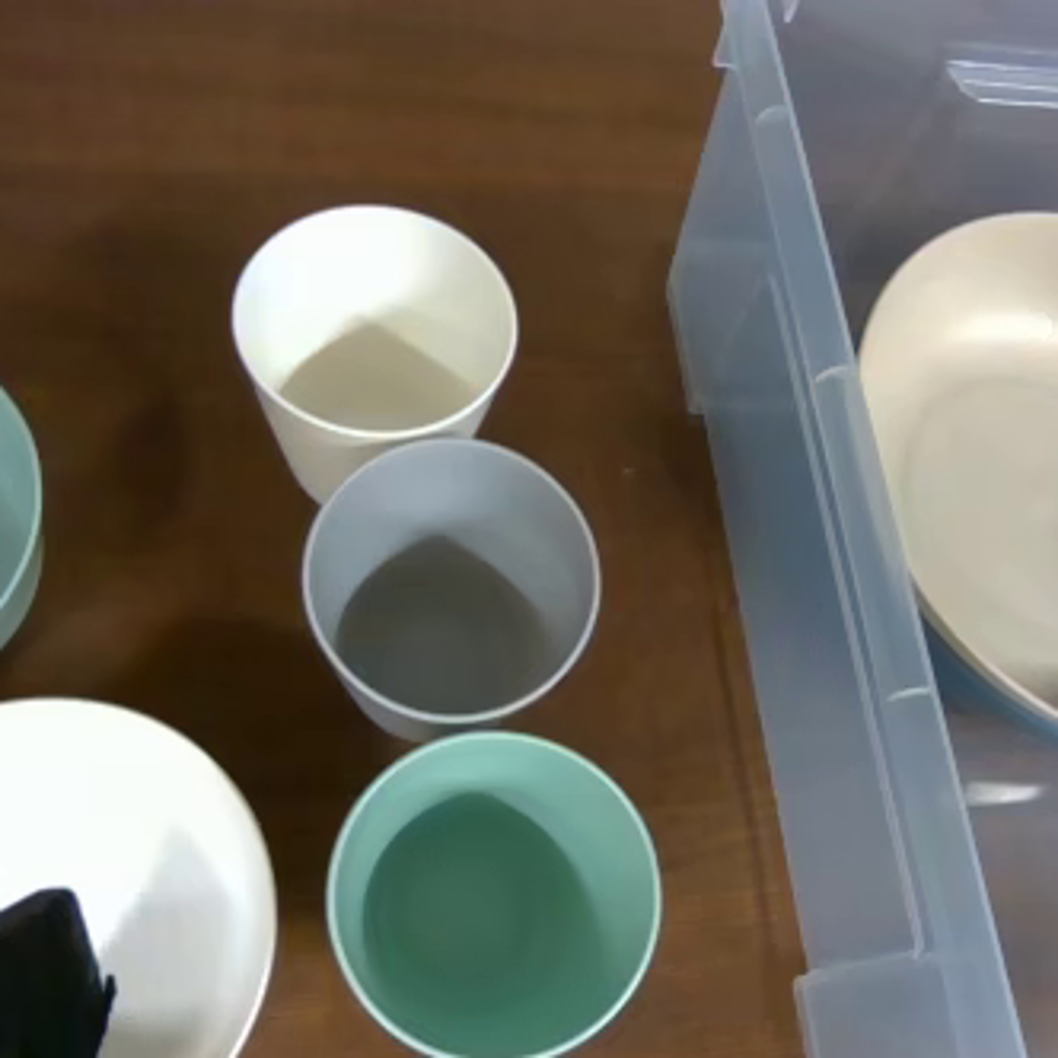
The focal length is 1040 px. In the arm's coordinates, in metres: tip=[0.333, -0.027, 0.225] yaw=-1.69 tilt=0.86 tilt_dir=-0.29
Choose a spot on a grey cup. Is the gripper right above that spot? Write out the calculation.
Grey cup: at (454, 591)
Going straight down, the gripper lands at: (444, 980)
Gap right in the picture ≈ -0.005 m
Gap up in the picture ≈ 0.121 m
Picture right, in the arm's axes = (cos(yaw), sin(yaw)) = (cos(-1.69), sin(-1.69)) = (-0.119, -0.993)
Picture up, in the arm's axes = (-sin(yaw), cos(yaw)) = (0.993, -0.119)
Move = gap right × picture right + gap up × picture up = -0.005 × (-0.119, -0.993) + 0.121 × (0.993, -0.119) = (0.121, -0.009) m
Goal = tip + move = (0.333, -0.027) + (0.121, -0.009) = (0.454, -0.036) m
Length of the move = √(0.121² + (-0.009)²) = 0.121 m
Lined up (within 0.02 m)? 0.121 ≥ 0.02, so no
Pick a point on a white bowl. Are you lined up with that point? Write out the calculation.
White bowl: at (11, 798)
Going straight down, the gripper lands at: (444, 980)
Gap right in the picture ≈ -0.123 m
Gap up in the picture ≈ 0.045 m
Picture right, in the arm's axes = (cos(yaw), sin(yaw)) = (cos(-1.69), sin(-1.69)) = (-0.119, -0.993)
Picture up, in the arm's axes = (-sin(yaw), cos(yaw)) = (0.993, -0.119)
Move = gap right × picture right + gap up × picture up = -0.123 × (-0.119, -0.993) + 0.045 × (0.993, -0.119) = (0.059, 0.117) m
Goal = tip + move = (0.333, -0.027) + (0.059, 0.117) = (0.392, 0.090) m
Length of the move = √(0.059² + 0.117²) = 0.131 m
Lined up (within 0.02 m)? 0.131 ≥ 0.02, so no
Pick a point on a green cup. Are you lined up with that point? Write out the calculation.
Green cup: at (495, 893)
Going straight down, the gripper lands at: (444, 980)
Gap right in the picture ≈ 0.013 m
Gap up in the picture ≈ 0.025 m
Picture right, in the arm's axes = (cos(yaw), sin(yaw)) = (cos(-1.69), sin(-1.69)) = (-0.119, -0.993)
Picture up, in the arm's axes = (-sin(yaw), cos(yaw)) = (0.993, -0.119)
Move = gap right × picture right + gap up × picture up = 0.013 × (-0.119, -0.993) + 0.025 × (0.993, -0.119) = (0.023, -0.016) m
Goal = tip + move = (0.333, -0.027) + (0.023, -0.016) = (0.356, -0.043) m
Length of the move = √(0.023² + (-0.016)²) = 0.028 m
Lined up (within 0.02 m)? 0.028 ≥ 0.02, so no
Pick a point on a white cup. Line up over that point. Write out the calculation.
White cup: at (377, 336)
Going straight down, the gripper lands at: (444, 980)
Gap right in the picture ≈ -0.038 m
Gap up in the picture ≈ 0.200 m
Picture right, in the arm's axes = (cos(yaw), sin(yaw)) = (cos(-1.69), sin(-1.69)) = (-0.119, -0.993)
Picture up, in the arm's axes = (-sin(yaw), cos(yaw)) = (0.993, -0.119)
Move = gap right × picture right + gap up × picture up = -0.038 × (-0.119, -0.993) + 0.200 × (0.993, -0.119) = (0.203, 0.014) m
Goal = tip + move = (0.333, -0.027) + (0.203, 0.014) = (0.536, -0.013) m
Length of the move = √(0.203² + 0.014²) = 0.203 m
Lined up before moving (within 0.02 m)? 0.203 ≥ 0.02, so no
